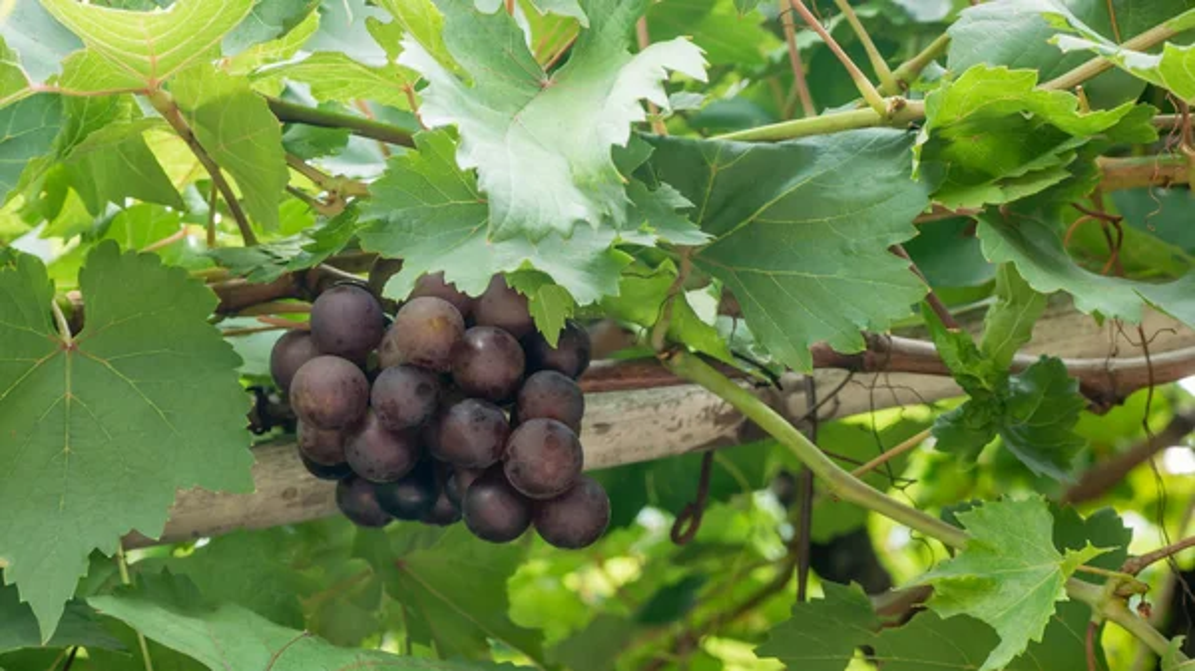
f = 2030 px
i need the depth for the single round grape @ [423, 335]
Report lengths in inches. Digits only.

22.3

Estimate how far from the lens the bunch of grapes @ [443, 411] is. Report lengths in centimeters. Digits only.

57.8

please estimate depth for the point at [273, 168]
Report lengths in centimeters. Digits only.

62.0

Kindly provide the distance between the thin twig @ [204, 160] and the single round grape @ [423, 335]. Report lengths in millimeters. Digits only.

110

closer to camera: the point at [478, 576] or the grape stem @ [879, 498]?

grape stem @ [879, 498]

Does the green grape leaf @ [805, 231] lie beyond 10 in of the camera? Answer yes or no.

yes

